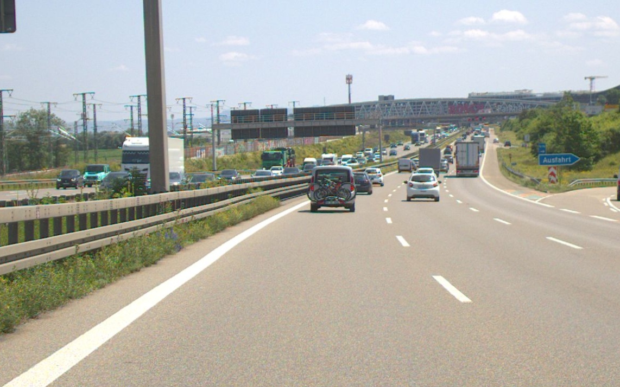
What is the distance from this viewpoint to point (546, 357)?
16129 millimetres

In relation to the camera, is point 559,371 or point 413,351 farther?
point 413,351

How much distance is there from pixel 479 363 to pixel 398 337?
2589 mm

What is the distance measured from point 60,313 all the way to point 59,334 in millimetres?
2106

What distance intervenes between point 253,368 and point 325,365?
0.63 m

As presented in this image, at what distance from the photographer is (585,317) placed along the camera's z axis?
2086 cm

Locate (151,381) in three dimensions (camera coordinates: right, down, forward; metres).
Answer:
(-1.19, 1.40, 14.00)

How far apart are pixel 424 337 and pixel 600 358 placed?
2464mm

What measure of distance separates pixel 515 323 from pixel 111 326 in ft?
14.3

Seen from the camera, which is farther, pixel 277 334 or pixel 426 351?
pixel 277 334

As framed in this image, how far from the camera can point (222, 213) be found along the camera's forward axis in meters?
49.0

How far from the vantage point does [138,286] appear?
25887 mm

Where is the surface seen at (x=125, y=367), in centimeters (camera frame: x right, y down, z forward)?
(-149, 139, 1499)

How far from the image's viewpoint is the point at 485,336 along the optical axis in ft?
60.3

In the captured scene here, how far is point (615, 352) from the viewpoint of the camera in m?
16.7

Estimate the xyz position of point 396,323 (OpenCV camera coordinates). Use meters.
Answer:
(0.91, 1.37, 19.71)

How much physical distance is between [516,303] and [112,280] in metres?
5.50

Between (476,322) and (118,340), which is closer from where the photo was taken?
(118,340)

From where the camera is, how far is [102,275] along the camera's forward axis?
2457cm

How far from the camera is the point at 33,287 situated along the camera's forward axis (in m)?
20.3

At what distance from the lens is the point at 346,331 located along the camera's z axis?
18783 millimetres

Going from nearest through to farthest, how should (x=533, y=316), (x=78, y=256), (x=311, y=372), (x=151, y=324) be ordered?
(x=311, y=372)
(x=151, y=324)
(x=533, y=316)
(x=78, y=256)

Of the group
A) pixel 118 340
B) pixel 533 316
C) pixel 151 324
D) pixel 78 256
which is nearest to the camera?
pixel 118 340
